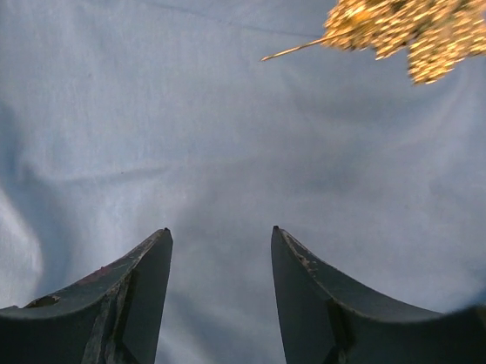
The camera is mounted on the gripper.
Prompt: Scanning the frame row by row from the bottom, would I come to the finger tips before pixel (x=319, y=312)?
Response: no

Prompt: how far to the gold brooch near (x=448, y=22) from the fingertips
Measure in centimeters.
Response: 10.9

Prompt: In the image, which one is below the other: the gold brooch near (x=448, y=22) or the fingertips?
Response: the fingertips

